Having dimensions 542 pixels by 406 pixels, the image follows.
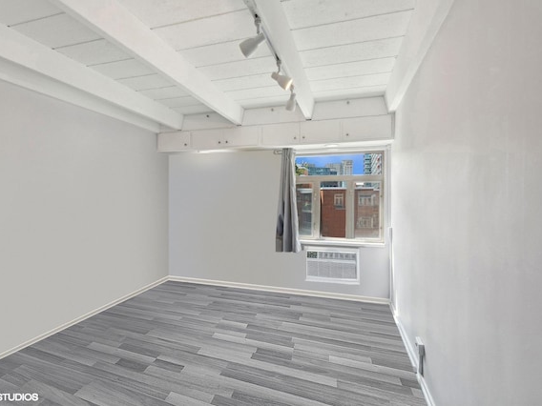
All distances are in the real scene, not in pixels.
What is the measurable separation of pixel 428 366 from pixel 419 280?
54 centimetres

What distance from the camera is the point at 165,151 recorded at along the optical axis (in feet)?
12.2

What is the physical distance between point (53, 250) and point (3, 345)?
829mm

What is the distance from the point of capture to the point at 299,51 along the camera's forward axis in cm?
203

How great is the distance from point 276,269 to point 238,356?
157cm

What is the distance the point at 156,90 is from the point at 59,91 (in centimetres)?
89

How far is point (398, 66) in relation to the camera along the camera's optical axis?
214cm

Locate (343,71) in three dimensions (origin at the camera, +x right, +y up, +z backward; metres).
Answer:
(0.67, 1.24, -2.38)

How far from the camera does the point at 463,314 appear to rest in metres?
1.16

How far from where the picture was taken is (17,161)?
2.14 meters

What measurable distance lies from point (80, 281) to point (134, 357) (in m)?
1.21

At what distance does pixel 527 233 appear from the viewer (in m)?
0.76

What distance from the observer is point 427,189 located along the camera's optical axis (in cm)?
170

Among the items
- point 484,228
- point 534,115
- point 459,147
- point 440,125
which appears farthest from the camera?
point 440,125

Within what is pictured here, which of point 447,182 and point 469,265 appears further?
point 447,182

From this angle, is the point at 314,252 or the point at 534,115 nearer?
the point at 534,115

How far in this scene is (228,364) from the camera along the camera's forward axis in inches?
79.0

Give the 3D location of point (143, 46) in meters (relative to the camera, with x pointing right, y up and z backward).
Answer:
(-0.88, 1.09, -1.70)

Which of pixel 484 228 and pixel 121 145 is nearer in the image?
pixel 484 228

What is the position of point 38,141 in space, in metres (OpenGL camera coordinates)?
(-2.19, 0.58, -2.29)

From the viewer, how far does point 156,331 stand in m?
2.49

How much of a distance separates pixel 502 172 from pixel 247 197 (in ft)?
9.96

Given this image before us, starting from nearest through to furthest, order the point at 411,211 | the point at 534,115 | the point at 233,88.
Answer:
the point at 534,115 < the point at 411,211 < the point at 233,88
